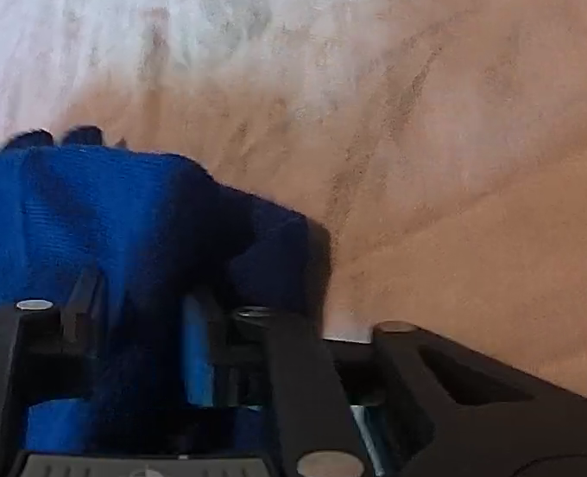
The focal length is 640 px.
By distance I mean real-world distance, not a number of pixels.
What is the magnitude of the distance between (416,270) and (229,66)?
3.52 inches

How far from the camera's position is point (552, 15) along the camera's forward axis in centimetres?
11.2

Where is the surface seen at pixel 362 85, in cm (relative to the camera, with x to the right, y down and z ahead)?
(1.6, -3.4, 14.4)

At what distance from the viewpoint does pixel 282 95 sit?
0.16 m

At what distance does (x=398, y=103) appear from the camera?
135mm

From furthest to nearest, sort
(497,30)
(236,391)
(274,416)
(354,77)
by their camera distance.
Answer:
(354,77)
(497,30)
(236,391)
(274,416)

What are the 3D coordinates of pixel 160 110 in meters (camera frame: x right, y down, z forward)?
(-0.042, -0.041, 0.199)

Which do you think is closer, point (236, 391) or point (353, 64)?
point (236, 391)

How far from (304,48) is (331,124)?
2.6 cm

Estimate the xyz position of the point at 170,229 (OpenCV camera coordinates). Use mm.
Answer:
(-23, -2, 121)

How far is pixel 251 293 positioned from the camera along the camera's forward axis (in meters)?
0.12

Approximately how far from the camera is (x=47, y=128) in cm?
25.8

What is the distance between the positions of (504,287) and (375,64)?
0.06m

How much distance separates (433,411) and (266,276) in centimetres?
5.8

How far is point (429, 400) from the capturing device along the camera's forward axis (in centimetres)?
7.8

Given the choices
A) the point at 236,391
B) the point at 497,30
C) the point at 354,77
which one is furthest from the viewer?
the point at 354,77

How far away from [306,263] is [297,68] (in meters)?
0.06

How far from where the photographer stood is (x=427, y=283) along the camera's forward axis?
0.12m

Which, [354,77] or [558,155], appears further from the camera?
[354,77]

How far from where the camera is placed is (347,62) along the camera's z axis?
0.484ft

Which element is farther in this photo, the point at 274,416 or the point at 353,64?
the point at 353,64

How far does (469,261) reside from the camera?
11.6cm

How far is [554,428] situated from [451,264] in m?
0.05
